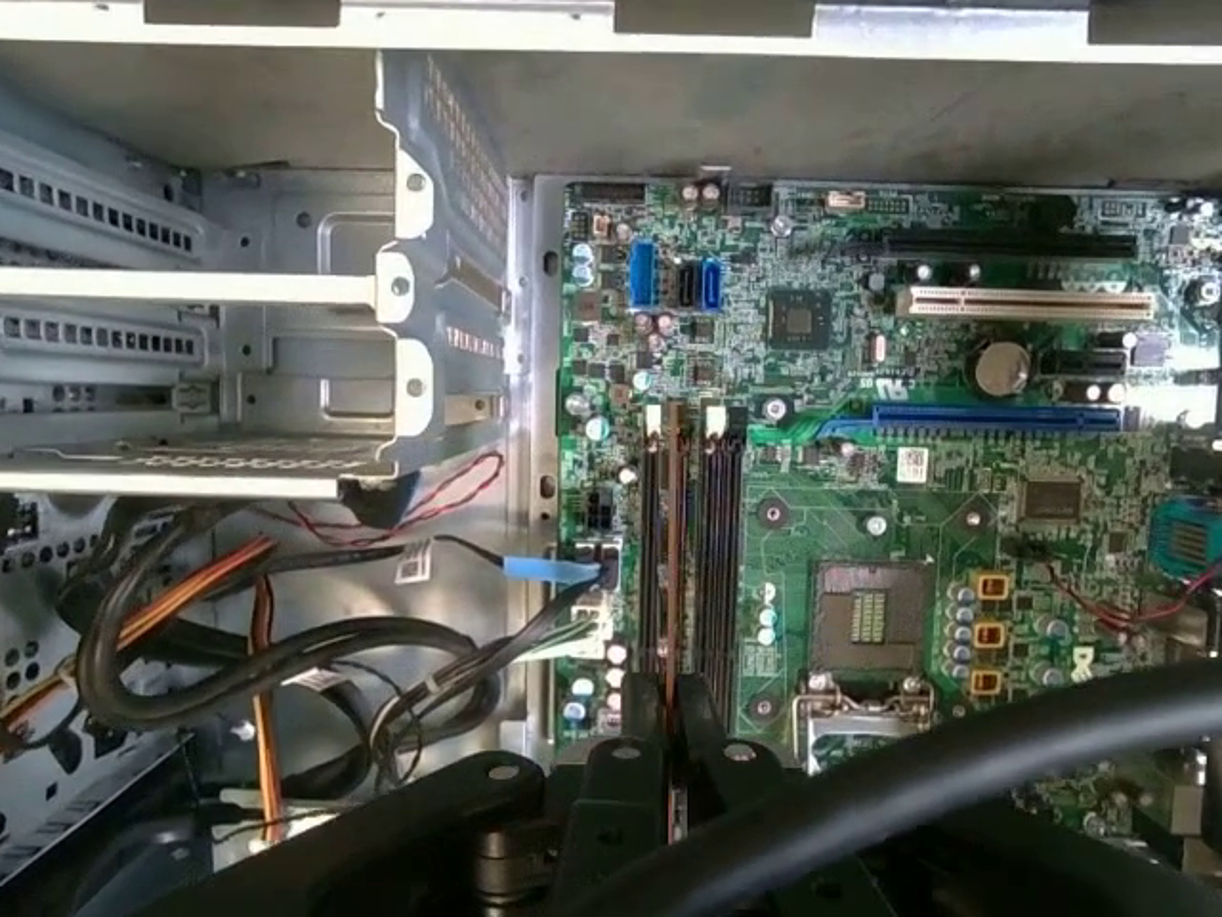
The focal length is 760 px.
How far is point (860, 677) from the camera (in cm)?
28.8
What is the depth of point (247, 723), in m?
0.278
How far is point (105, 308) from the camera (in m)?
0.225
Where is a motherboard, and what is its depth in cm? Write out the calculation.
Position in the image: (875, 428)
Opposite edges: (560, 471), (1183, 482)
Size in pixels = sqrt((1183 - 560)**2 + (482 - 471)**2) = 623 px
Physical size ~ 23.3 cm
Distance from the camera = focal length * physical size / size in pixels = 760 * 23.3 / 623 = 28.4 cm
